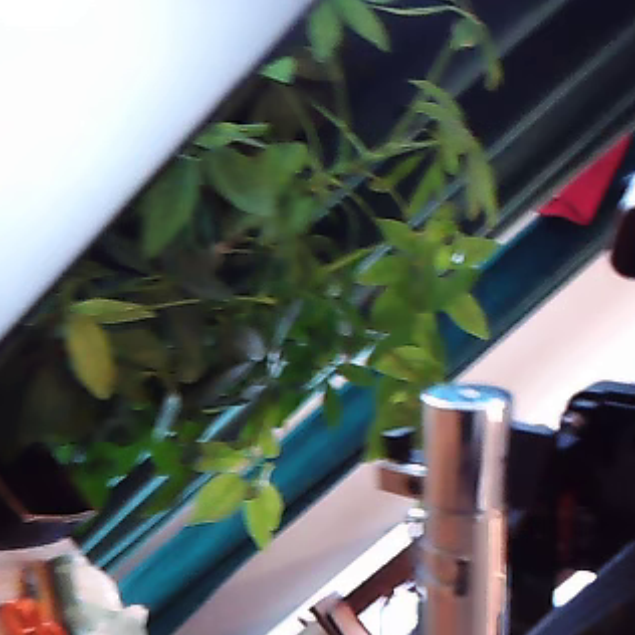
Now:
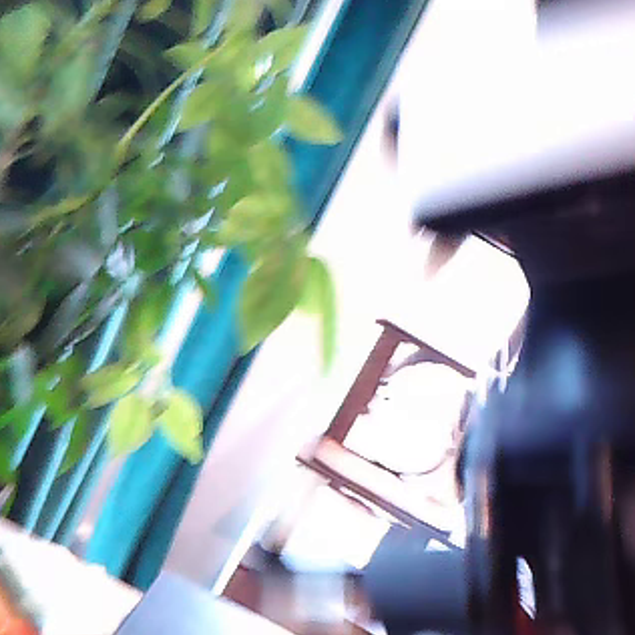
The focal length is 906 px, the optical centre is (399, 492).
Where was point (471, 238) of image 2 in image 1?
moved
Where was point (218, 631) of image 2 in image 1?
out of view
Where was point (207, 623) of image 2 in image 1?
out of view
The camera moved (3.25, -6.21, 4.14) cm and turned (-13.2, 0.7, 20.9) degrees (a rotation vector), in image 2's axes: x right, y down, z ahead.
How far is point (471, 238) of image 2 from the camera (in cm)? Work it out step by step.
In image 1: it moved, so can't triangulate
Estimated depth ≈ 15.7 cm
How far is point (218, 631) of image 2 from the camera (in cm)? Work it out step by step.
In image 1: out of view, so can't triangulate
Estimated depth ≈ 75.7 cm
